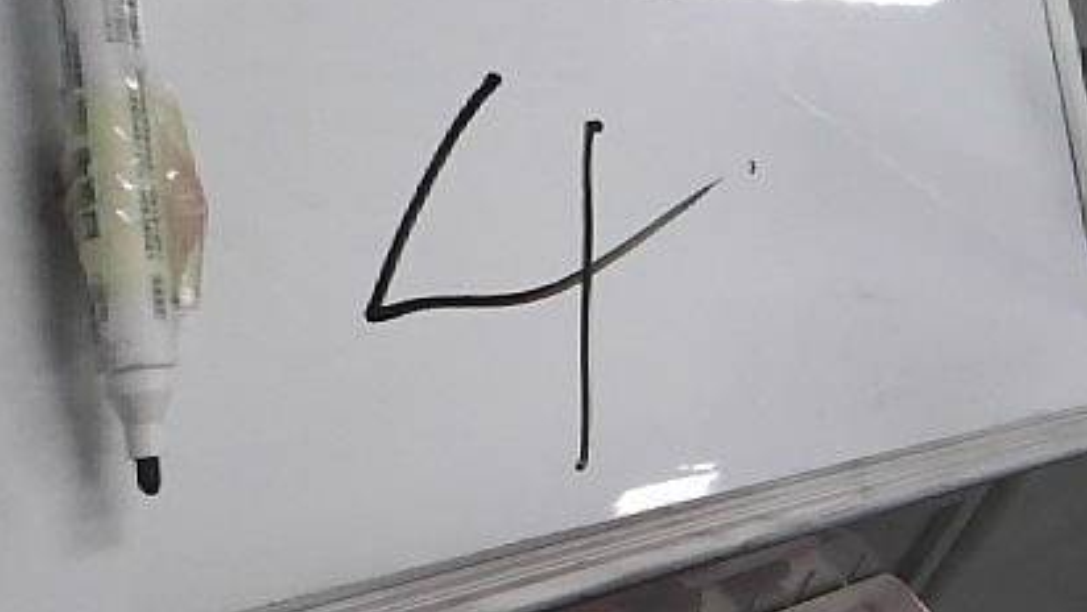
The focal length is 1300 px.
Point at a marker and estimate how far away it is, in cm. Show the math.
Location: (133, 191)
Edges: (67, 183), (191, 155)
Apparent size = √((191 − 67)² + (183 − 155)²) = 127 px
Physical size ≈ 2.8 cm
Depth = focal length × physical size ÷ apparent size = 1300 × 2.8 ÷ 127 = 28.7 cm
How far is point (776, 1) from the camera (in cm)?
45.2
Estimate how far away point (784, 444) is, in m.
0.427
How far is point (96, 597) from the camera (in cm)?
27.3
